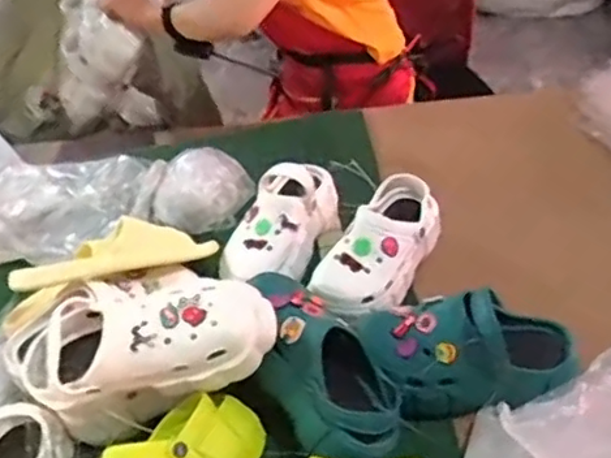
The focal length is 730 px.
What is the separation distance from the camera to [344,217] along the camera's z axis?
1.02 metres

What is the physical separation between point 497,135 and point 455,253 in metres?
0.20

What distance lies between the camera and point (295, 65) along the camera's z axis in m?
1.36

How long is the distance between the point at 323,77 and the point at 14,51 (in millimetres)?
637

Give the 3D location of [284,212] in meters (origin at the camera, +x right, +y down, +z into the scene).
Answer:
(-0.025, -0.021, 0.951)

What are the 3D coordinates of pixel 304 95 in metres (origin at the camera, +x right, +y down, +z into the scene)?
(0.000, -0.252, 1.396)

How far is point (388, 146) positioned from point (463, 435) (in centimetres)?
48.8

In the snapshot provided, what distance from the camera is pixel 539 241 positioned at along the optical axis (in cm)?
101.4

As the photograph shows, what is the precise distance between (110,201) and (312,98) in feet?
1.46

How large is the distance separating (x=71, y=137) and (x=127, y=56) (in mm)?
176

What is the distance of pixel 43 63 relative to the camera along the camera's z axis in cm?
153.5

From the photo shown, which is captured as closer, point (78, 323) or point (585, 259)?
point (78, 323)

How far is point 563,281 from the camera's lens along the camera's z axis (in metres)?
0.99

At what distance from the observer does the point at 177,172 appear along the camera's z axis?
1080 mm

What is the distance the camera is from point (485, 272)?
1.04m

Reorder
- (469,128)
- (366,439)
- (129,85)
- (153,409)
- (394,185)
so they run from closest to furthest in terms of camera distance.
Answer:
(366,439) → (153,409) → (394,185) → (469,128) → (129,85)

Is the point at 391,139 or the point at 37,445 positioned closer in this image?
the point at 37,445

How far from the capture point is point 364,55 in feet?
4.32

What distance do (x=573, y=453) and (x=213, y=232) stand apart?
0.60 metres

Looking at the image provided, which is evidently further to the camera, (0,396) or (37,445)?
(0,396)

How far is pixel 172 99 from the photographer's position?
1.46 metres

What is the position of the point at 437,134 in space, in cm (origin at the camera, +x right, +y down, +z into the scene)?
(20.4, -14.5, 111.3)

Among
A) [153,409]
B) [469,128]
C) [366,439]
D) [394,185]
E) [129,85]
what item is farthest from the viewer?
[129,85]
